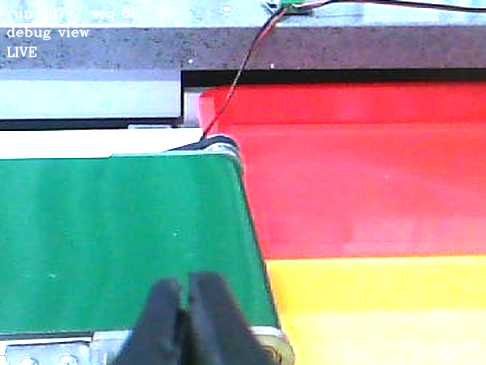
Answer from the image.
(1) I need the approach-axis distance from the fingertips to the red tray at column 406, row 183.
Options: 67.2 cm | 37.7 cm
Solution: 37.7 cm
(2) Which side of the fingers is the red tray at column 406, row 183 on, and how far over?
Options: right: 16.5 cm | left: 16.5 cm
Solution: right: 16.5 cm
